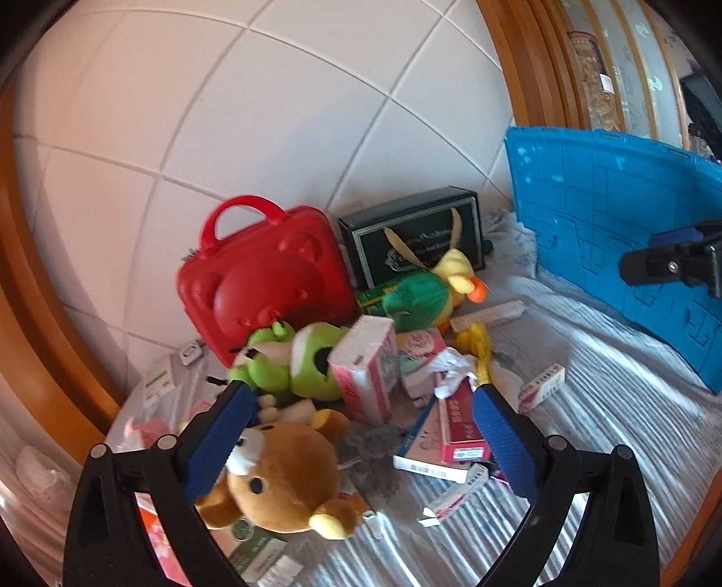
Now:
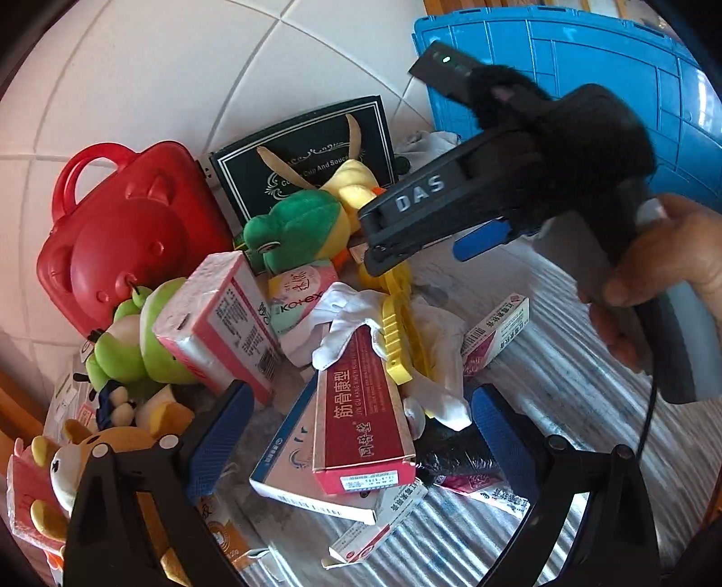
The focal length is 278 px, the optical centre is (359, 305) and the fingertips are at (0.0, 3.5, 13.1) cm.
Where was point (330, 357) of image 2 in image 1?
[448, 392]
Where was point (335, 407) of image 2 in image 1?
[452, 417]
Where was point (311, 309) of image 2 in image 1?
[429, 361]
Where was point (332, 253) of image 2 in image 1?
[439, 322]
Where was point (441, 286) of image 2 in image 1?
[510, 354]
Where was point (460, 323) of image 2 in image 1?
[519, 380]
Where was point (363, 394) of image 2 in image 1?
[467, 412]
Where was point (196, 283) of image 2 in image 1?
[359, 334]
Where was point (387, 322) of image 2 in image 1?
[481, 375]
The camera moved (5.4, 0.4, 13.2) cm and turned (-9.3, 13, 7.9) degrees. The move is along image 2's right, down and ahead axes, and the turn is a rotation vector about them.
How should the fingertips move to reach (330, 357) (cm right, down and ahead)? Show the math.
Match in image 1: (448, 392)
Lens distortion: too large to triangulate
Estimated depth ≈ 16.3 cm
Right of the camera = (x − centre x) × depth ÷ focal length = (330 − 359) × 16.3 ÷ 278 = -1.7 cm
Down from the camera = (y − centre y) × depth ÷ focal length = (357 − 305) × 16.3 ÷ 278 = 3.0 cm
From the fingertips = (right, down, depth) − fingertips = (-1.7, 3.0, 16.3) − (0.0, 3.5, 13.1) = (-1.7, -0.5, 3.2) cm
Would the fingertips close on that exact spot? no
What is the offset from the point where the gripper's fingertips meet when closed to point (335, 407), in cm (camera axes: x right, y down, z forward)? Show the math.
Match in image 1: (452, 417)
Lens distortion: too large to triangulate
Estimated depth ≈ 13.3 cm
Right of the camera ≈ -1.2 cm
Down from the camera ≈ 5.1 cm
From the fingertips = (right, down, depth) − fingertips = (-1.2, 5.1, 13.3) − (0.0, 3.5, 13.1) = (-1.2, 1.6, 0.2) cm
Would the fingertips close on that exact spot? maybe
